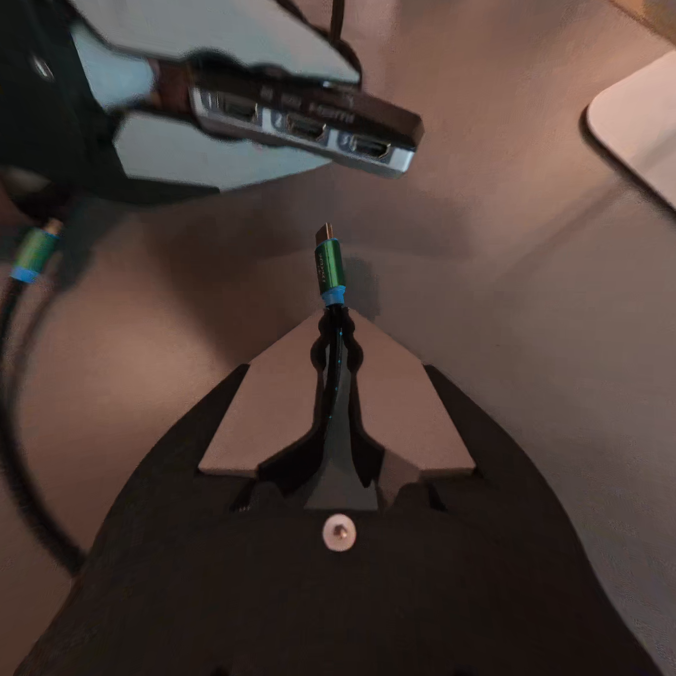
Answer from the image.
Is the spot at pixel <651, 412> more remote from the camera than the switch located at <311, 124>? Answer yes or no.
yes
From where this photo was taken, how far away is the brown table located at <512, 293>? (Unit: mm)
164
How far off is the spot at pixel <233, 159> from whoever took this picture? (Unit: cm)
13.0
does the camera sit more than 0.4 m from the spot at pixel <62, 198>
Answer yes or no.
no
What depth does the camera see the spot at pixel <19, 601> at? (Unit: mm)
142
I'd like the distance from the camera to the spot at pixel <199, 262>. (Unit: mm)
183
